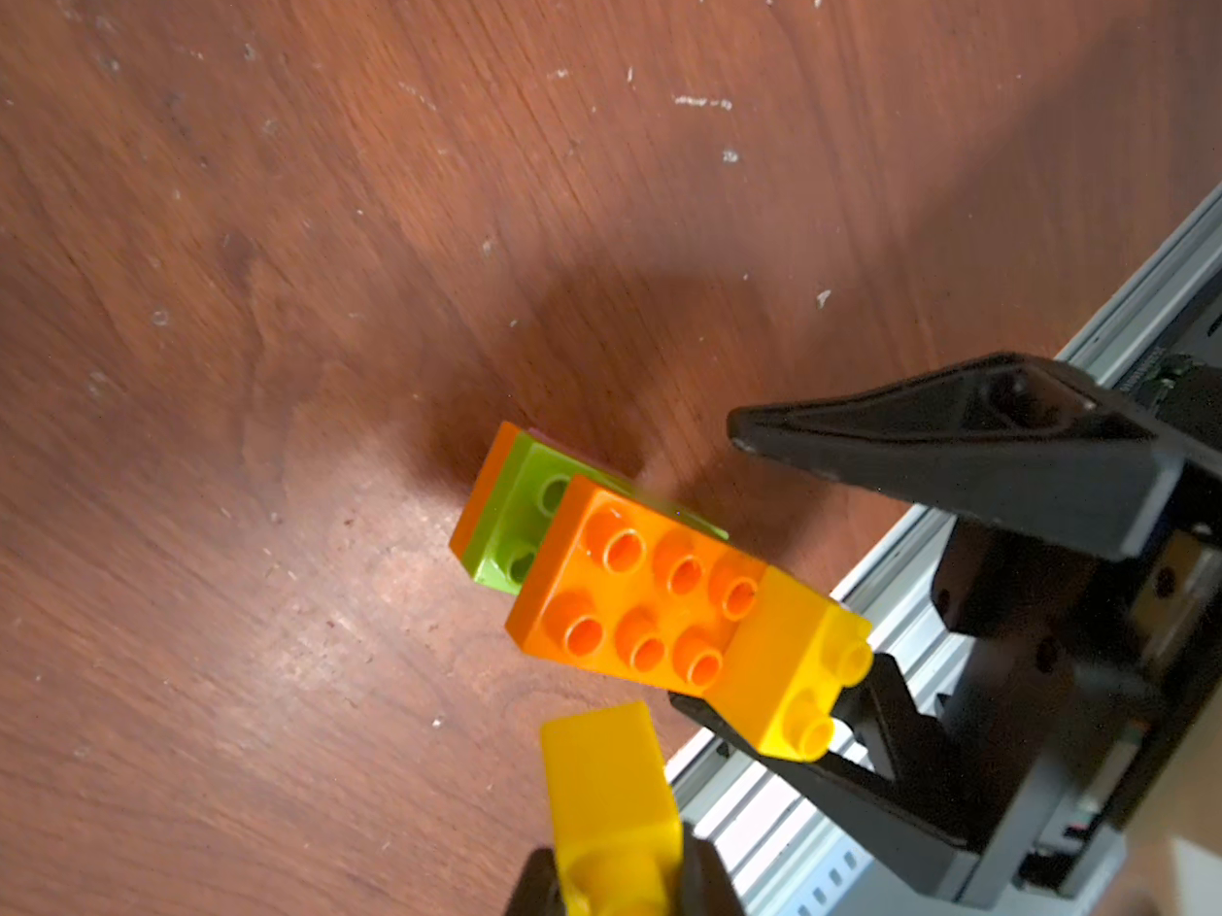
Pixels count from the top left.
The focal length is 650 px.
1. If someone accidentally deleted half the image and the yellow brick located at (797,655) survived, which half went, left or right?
left
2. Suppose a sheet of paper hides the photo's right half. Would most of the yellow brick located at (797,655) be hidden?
yes
